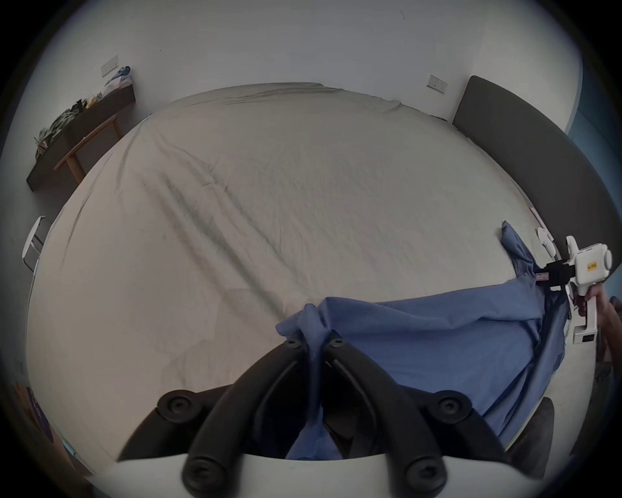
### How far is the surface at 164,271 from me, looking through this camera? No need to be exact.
Around 15 centimetres.

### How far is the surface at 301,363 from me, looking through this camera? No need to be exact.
Around 8 centimetres.

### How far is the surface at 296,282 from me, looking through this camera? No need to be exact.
Around 17 centimetres.

